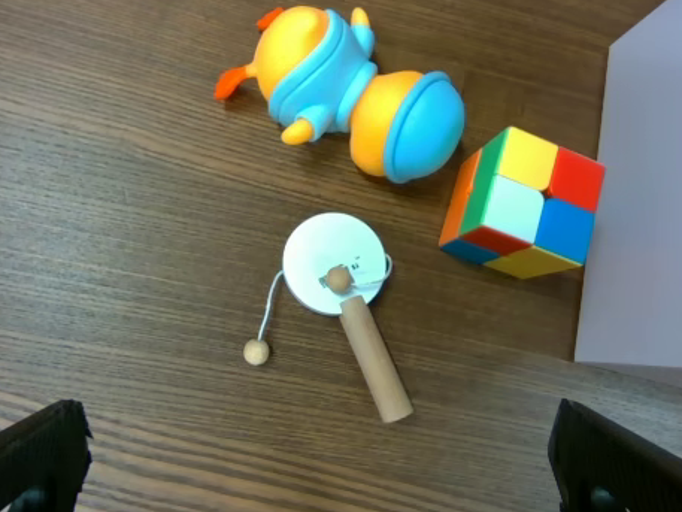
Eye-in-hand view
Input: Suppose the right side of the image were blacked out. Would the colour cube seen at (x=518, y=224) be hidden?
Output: Yes.
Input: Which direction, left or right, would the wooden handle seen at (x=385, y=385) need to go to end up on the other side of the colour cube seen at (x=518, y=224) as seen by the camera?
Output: Right.
